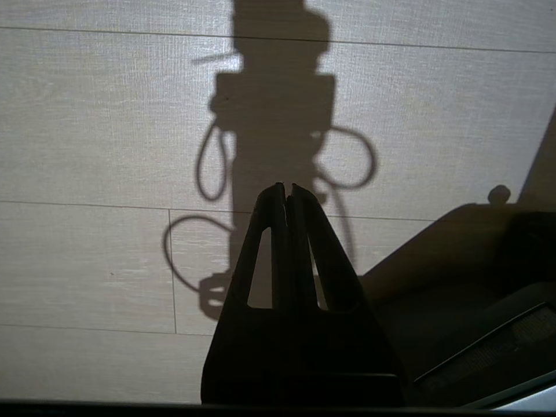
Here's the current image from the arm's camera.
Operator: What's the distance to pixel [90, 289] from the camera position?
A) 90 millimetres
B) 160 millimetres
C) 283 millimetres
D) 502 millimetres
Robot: D)
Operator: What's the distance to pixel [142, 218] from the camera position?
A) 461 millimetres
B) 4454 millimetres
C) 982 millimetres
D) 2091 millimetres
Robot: A)
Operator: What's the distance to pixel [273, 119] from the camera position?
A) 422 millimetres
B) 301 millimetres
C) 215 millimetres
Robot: A)
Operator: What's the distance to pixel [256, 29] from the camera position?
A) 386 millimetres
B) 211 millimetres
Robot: A)
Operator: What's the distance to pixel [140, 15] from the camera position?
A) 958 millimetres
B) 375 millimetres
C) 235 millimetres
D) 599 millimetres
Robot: B)
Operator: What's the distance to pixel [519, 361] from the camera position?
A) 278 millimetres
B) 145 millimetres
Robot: A)
